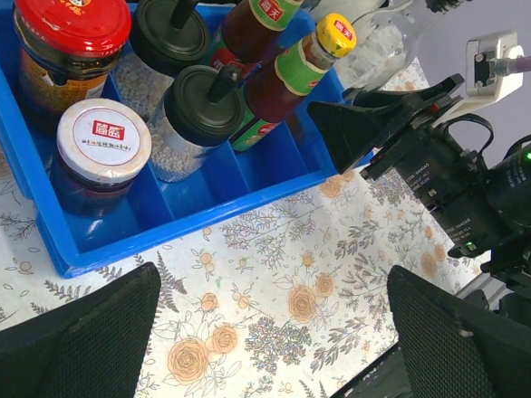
**Am I to the right of the red-lidded jar @ column 71, row 31, meaning I should slide left?**
yes

**Forward distance along the tool axis, fingertips to the red-lidded jar @ column 71, row 31?**
~15.6 cm

**For alignment with the white-lidded jar @ column 103, row 135, would you move the gripper left or right?**
left

**In which lateral direction, left or right, does the blue plastic tray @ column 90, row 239 sit relative to the gripper?**
left

